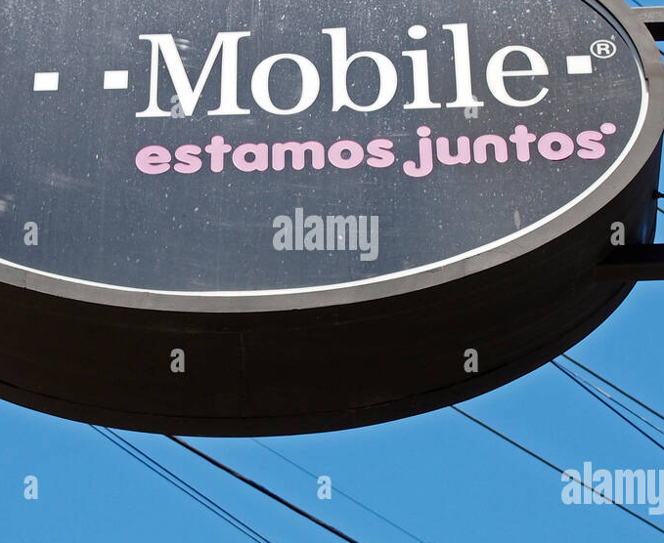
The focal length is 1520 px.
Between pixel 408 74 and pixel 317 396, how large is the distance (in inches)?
32.3

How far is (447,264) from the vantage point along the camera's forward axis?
3.27 meters

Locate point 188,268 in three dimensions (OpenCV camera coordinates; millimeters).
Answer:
(-313, -7, 3317)

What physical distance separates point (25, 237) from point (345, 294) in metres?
0.74

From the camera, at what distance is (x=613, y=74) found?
11.9 feet

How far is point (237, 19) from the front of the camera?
3.79 m

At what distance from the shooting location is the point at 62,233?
340 cm

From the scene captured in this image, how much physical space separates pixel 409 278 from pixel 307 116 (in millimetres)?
542

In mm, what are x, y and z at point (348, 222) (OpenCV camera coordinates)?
(37, -110, 3378)

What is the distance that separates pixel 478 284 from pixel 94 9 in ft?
4.30

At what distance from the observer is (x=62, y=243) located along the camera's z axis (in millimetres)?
3379

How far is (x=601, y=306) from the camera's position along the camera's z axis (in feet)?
11.7

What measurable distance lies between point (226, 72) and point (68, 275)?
681 mm

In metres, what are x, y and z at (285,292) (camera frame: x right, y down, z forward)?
(-0.10, 0.04, 3.24)

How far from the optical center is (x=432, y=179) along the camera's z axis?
3.45 m

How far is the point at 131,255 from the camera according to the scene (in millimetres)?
3358

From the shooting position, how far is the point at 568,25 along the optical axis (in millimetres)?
3743

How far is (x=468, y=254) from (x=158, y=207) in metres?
0.71
